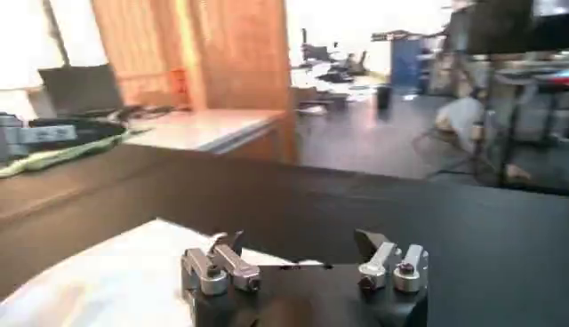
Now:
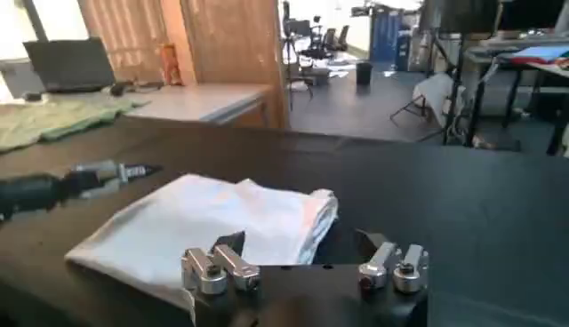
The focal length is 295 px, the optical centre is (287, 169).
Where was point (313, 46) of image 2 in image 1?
[332, 71]
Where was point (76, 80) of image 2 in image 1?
[86, 105]
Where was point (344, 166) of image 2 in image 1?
[357, 215]
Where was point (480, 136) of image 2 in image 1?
[516, 163]
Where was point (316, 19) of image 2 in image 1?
[335, 45]
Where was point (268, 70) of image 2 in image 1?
[279, 96]
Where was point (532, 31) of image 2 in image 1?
[566, 52]
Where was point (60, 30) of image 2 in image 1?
[82, 57]
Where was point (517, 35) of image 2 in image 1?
[551, 56]
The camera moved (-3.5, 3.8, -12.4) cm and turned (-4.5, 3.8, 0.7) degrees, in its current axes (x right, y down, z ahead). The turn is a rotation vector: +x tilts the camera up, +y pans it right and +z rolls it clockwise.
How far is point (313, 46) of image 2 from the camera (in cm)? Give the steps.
In image 1: (332, 71)
Lens distortion: small
With the camera's turn undone = (332, 71) rotated by (4.5, -3.8, -0.7) degrees = (312, 45)
Shift in x = 312 - 313 = -1 px, too small to triangulate
Depth ~ 631.3 cm
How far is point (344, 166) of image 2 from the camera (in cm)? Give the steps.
In image 1: (357, 215)
Lens distortion: small
With the camera's turn undone = (357, 215) rotated by (4.5, -3.8, -0.7) degrees = (336, 190)
Shift in y = 190 - 166 = 24 px
Pixels from centre = 190 - 169 = 21 px
Depth = (focal length * move down - pixels from centre * move ahead) / shift = (295 * 3.8 - 21 * (-12.4)) / 24 = (1121 - (-260.4)) / 24 = 1381.4 / 24 = 57.6 cm
